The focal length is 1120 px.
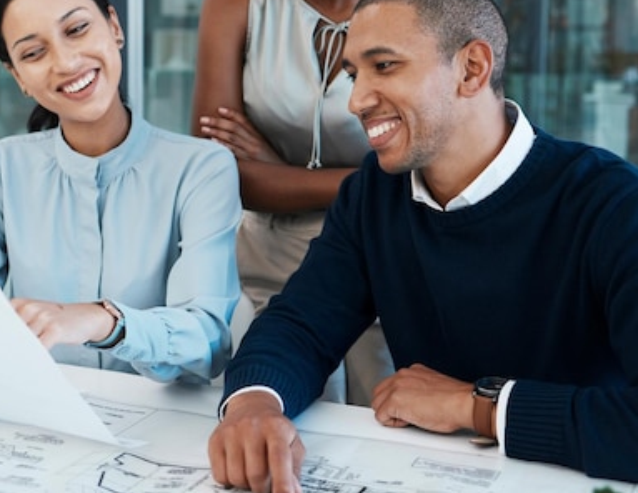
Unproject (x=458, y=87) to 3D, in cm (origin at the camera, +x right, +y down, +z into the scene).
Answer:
(22, -25, 176)

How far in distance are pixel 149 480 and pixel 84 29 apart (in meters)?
0.93

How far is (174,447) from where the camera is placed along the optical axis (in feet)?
5.00

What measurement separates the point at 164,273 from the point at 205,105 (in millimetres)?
551

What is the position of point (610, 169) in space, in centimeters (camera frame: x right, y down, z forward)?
(44, -12, 172)

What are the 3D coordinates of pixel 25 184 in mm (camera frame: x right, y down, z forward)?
(-544, -115, 2051)

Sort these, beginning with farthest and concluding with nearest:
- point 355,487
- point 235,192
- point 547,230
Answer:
1. point 235,192
2. point 547,230
3. point 355,487

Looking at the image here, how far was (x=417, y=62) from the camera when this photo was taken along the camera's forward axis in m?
1.73

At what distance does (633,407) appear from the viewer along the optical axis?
1.47 m

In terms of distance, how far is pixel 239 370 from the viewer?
166 centimetres

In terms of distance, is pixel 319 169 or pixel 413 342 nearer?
pixel 413 342

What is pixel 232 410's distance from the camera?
154cm

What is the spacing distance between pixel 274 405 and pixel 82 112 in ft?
2.35

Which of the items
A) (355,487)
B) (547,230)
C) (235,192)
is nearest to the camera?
(355,487)

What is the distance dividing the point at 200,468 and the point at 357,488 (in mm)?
208

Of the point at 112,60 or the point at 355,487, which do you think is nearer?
the point at 355,487

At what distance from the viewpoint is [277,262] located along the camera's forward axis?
251cm

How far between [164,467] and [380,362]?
1.04 m

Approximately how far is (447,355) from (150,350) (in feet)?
1.63

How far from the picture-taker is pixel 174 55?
4184 millimetres

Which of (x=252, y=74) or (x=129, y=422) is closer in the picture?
(x=129, y=422)

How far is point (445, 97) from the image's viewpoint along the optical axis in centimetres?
175

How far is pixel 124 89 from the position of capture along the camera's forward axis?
12.0 feet
